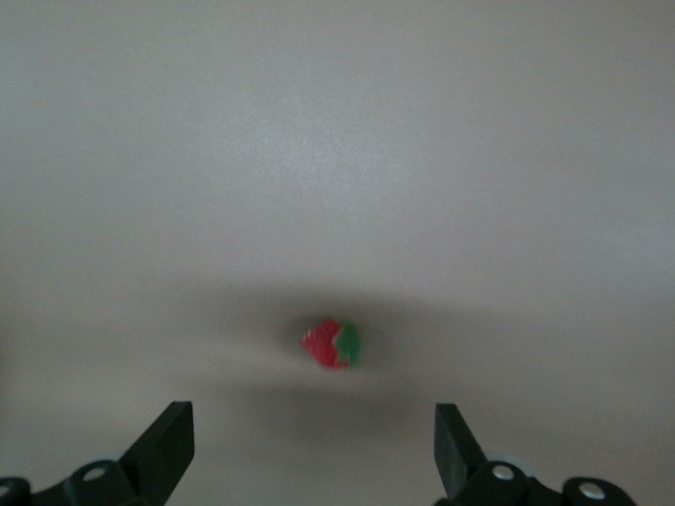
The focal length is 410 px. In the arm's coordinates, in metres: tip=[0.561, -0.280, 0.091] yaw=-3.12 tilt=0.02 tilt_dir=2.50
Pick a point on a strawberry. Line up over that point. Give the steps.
Strawberry: at (331, 343)
Where the gripper would land: (321, 348)
Offset right in the picture ≈ 0.006 m
Offset up in the picture ≈ 0.003 m
Picture right, in the arm's axes = (cos(yaw), sin(yaw)) = (cos(-3.12), sin(-3.12)) = (-1.000, -0.022)
Picture up, in the arm's axes = (-sin(yaw), cos(yaw)) = (0.022, -1.000)
Move = offset right × picture right + offset up × picture up = 0.006 × (-1.000, -0.022) + 0.003 × (0.022, -1.000) = (-0.006, -0.003) m
Target = tip + move = (0.561, -0.280) + (-0.006, -0.003) = (0.555, -0.283) m
Distance to move = √((-0.006)² + (-0.003)²) = 0.007 m
Already lined up (within 0.02 m)? 0.007 < 0.02, so yes
